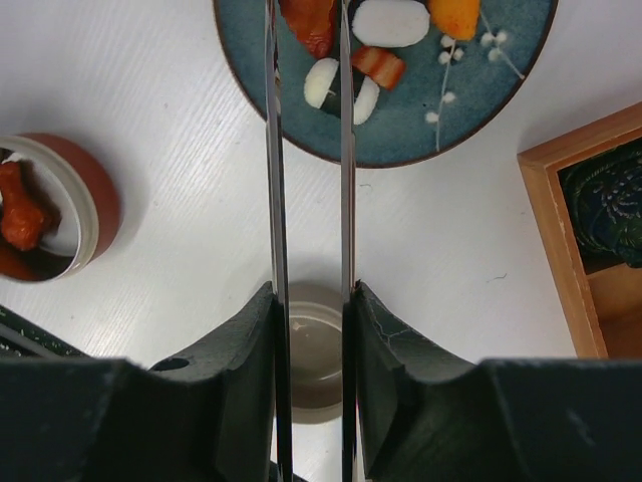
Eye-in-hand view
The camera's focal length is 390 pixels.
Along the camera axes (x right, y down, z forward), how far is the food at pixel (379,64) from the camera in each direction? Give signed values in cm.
(3.8, -11.5, 25.2)
